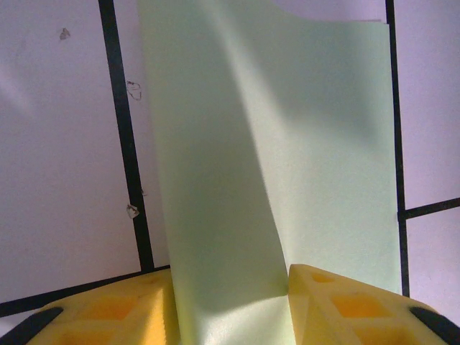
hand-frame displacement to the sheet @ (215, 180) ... Left 1 centimetre, up 3 centimetres, forward 0 centimetres.
